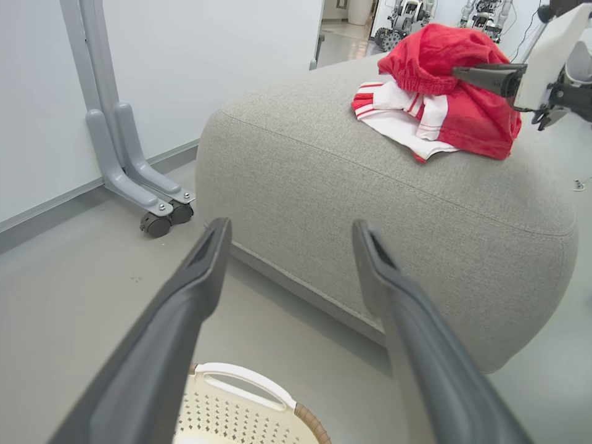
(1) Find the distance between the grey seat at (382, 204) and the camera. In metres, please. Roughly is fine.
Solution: 0.37 metres.
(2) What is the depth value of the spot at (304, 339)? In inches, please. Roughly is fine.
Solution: 21 inches.
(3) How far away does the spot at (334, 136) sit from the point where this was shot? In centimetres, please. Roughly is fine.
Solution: 40 centimetres.
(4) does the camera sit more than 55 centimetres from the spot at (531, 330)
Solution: Nope.
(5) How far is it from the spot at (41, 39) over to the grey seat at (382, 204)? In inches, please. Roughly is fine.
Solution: 25 inches.
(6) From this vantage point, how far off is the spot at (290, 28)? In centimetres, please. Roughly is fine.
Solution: 107 centimetres.
